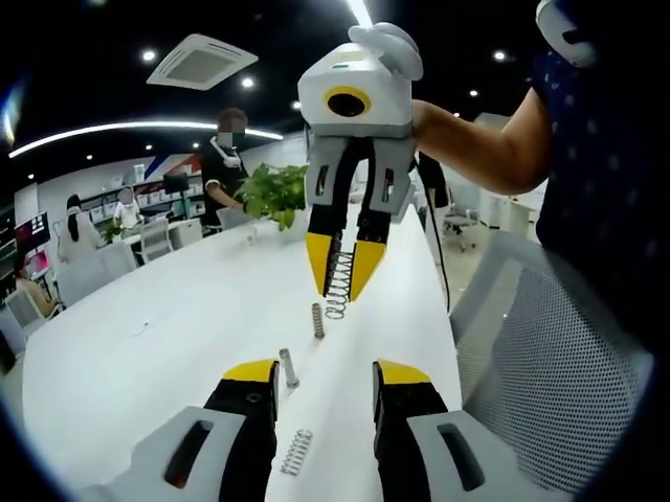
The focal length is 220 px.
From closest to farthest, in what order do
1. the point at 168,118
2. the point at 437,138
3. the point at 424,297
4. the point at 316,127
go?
the point at 316,127
the point at 437,138
the point at 424,297
the point at 168,118

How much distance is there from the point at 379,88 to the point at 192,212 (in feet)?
16.690

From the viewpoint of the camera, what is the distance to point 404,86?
0.337 ft

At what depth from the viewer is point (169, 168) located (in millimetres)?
3924

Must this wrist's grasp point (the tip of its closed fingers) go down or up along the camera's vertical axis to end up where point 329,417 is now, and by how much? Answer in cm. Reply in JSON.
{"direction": "down", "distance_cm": 10.9}

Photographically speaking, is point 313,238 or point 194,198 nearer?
point 313,238

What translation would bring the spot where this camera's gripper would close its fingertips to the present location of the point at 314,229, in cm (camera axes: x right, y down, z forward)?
(-1.6, -8.1, 4.7)

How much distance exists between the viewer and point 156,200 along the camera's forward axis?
3789 millimetres

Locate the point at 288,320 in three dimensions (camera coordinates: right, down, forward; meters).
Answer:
(-0.075, 0.107, 0.373)

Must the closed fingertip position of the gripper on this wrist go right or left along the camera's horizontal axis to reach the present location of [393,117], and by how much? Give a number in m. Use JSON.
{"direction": "right", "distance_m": 0.036}

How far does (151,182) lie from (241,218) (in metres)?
4.443

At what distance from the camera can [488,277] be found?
27.5 cm

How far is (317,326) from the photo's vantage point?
32.0 centimetres

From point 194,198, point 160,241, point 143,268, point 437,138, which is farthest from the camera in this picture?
point 194,198

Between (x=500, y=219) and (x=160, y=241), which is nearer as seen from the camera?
(x=160, y=241)

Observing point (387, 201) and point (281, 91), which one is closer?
point (387, 201)

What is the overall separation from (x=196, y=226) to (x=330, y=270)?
137.35 inches

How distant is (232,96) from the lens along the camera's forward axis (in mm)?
2847

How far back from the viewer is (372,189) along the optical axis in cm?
15.3

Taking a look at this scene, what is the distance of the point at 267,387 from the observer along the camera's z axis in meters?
0.076

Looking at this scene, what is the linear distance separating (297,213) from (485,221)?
436.7cm

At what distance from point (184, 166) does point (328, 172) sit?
5.796 meters

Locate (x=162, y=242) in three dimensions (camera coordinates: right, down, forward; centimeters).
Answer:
(-227.4, -23.9, 235.0)

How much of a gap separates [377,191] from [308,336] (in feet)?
0.842

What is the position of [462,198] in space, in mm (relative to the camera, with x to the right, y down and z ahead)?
(2705, -1276, 3882)

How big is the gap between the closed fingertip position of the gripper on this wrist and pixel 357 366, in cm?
16.9

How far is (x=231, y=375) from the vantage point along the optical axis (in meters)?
0.079
